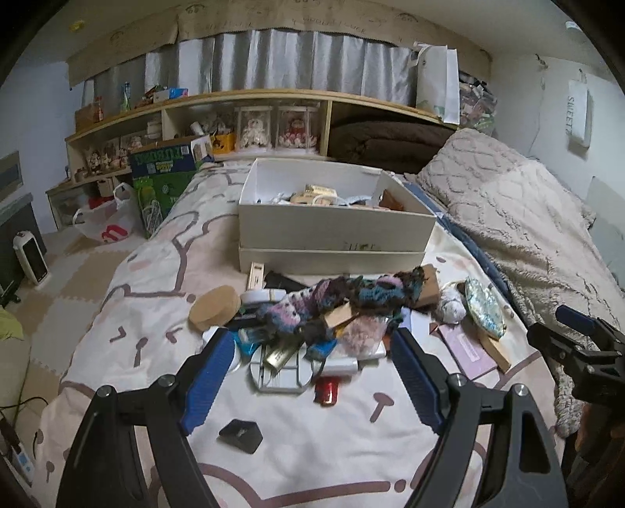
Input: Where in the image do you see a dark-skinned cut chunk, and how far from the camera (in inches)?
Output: Can't see any dark-skinned cut chunk.
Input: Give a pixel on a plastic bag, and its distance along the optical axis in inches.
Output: 108,223, 27.8 inches
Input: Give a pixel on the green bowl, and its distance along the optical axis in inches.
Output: Green bowl not found.
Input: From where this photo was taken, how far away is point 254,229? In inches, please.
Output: About 12.6 inches.
